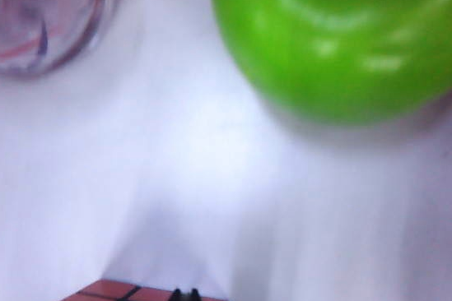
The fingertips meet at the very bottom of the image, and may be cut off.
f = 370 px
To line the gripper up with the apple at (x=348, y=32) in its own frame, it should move 0.038 m right and 0.060 m up.
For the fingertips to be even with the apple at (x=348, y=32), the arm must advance 0.027 m.
